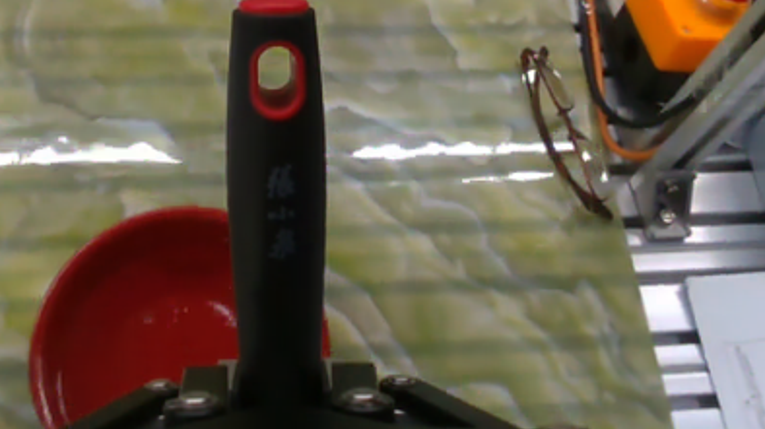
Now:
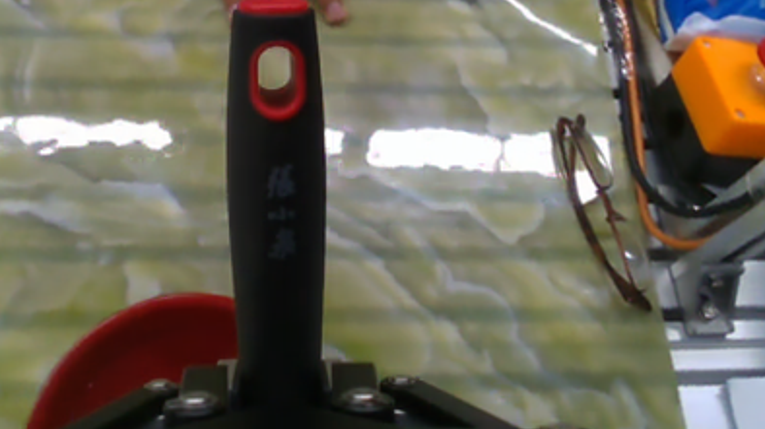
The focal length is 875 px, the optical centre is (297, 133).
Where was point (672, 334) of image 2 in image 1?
[633, 240]
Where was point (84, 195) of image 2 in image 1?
[82, 132]
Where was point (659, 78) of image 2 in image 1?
[615, 10]
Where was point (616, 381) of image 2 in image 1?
[581, 282]
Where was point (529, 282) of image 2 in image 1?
[497, 197]
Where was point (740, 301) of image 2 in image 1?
[696, 208]
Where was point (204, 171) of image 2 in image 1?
[194, 108]
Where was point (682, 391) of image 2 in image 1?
[643, 290]
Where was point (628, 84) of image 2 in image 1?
[587, 18]
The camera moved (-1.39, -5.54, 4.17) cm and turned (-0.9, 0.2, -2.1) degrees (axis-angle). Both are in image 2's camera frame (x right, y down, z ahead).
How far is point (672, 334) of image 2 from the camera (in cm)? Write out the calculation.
In image 1: (633, 240)
Lens distortion: small
Corrected for the turn = (633, 240) rotated by (0.9, -0.2, 2.1) degrees = (625, 238)
Disparity in y = 238 − 334 = -96 px
Pixels from centre = 238 − 133 = 105 px
Depth = (focal length × move down − pixels from centre × move ahead) ÷ disparity = (875 × (-5.54) − 105 × 4.17) ÷ (-96) = (-4847.5 − 437.85) ÷ (-96) = -5285.35 ÷ (-96) = 55.1 cm
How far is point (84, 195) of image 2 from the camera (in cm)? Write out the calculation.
In image 1: (82, 132)
Lens distortion: small
Corrected for the turn = (82, 132) rotated by (0.9, -0.2, 2.1) degrees = (79, 110)
Disparity in y = 110 − 195 = -85 px
Pixels from centre = 110 − 133 = -23 px
Depth = (focal length × move down − pixels from centre × move ahead) ÷ disparity = (875 × (-5.54) − (-23) × 4.17) ÷ (-85) = (-4847.5 − (-95.91)) ÷ (-85) = -4751.59 ÷ (-85) = 55.9 cm
